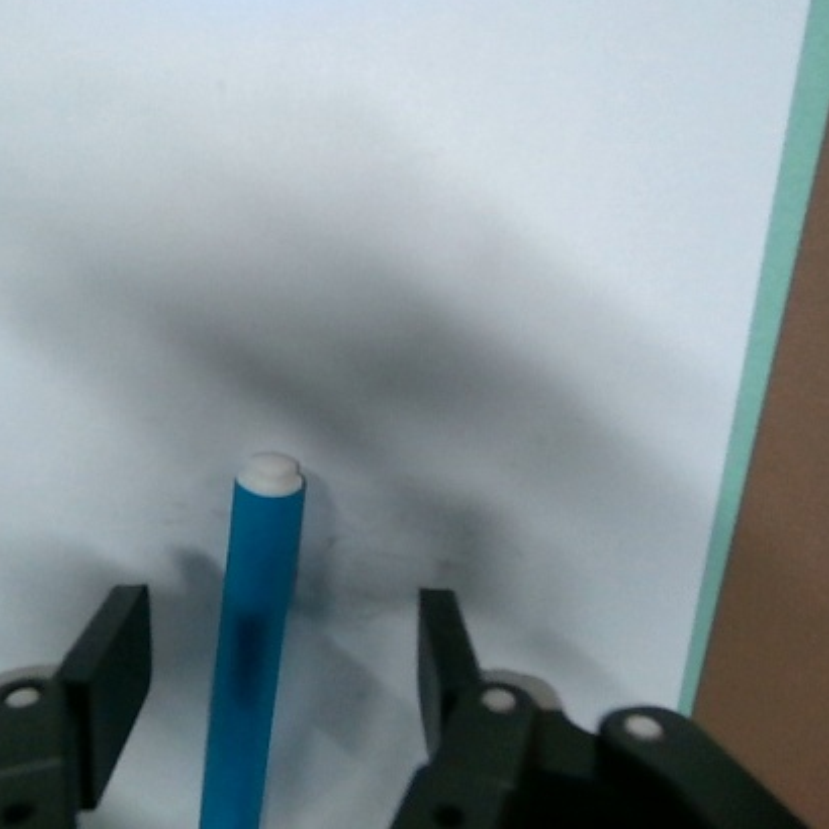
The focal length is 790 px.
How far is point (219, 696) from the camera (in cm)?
18.6
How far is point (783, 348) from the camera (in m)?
0.178
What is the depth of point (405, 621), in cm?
19.2
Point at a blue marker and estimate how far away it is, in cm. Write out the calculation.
Pixel: (249, 648)
Opposite edges: (218, 642), (283, 649)
Span in pixels = sqrt((283 - 218)^2 + (649 - 642)^2) = 65 px
Real span: about 1.5 cm
Depth = focal length * real span / span in pixels = 790 * 1.5 / 65 = 18.2 cm
